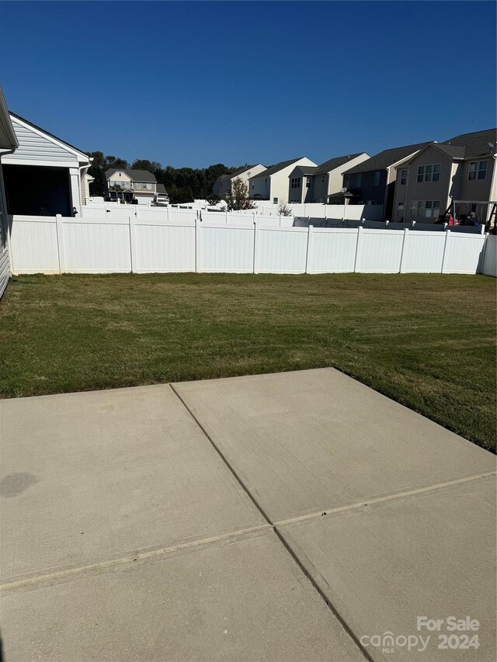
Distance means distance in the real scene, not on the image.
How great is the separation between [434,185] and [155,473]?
135ft

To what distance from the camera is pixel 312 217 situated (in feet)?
131

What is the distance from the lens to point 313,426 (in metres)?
4.32

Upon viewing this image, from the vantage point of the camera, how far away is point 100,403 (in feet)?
15.0

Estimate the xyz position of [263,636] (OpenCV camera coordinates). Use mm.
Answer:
(69, 1387, 2129)

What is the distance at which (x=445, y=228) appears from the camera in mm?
27500

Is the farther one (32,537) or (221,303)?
(221,303)

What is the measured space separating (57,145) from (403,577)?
650 inches

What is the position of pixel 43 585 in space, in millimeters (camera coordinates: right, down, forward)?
(-1032, 1279, 2354)

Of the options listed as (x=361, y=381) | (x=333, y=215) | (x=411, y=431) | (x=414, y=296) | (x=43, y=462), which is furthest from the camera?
(x=333, y=215)

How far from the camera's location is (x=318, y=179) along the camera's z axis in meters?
59.8

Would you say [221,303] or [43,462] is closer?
[43,462]

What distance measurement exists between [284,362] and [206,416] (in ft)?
6.56

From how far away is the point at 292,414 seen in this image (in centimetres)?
455

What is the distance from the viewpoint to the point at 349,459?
147 inches

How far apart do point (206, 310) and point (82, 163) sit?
10.5m

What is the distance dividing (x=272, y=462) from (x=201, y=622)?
154 centimetres

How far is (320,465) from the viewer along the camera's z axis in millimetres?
3617

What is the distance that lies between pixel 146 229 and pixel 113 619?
43.4ft

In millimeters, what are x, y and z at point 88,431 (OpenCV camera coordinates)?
(-1366, 858, 4012)

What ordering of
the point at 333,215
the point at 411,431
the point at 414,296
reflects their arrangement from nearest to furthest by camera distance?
1. the point at 411,431
2. the point at 414,296
3. the point at 333,215

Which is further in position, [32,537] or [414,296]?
[414,296]

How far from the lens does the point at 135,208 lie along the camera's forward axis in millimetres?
27453
